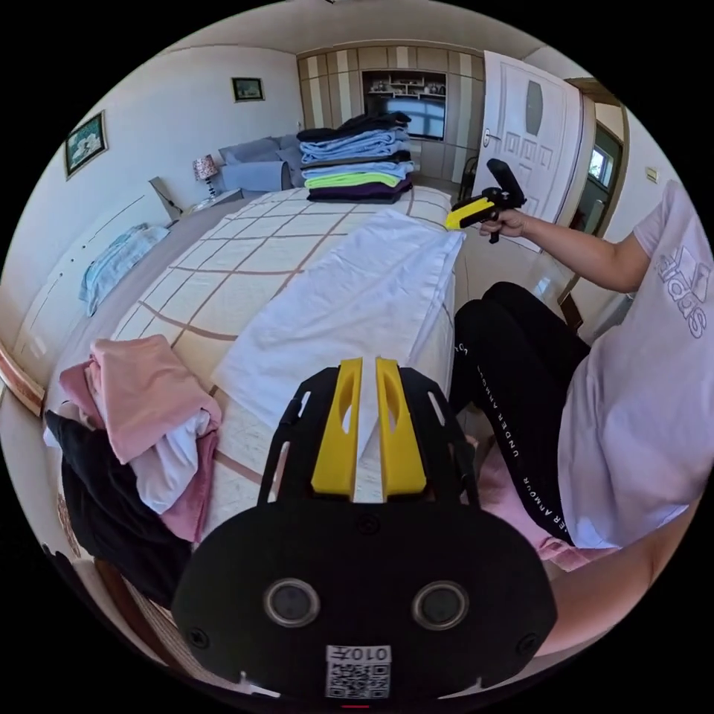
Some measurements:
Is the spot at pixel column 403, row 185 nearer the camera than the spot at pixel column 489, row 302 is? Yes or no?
No
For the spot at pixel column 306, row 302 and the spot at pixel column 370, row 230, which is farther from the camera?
The spot at pixel column 370, row 230
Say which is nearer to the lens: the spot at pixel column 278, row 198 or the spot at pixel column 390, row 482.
The spot at pixel column 390, row 482
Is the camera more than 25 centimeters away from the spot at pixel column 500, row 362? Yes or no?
Yes
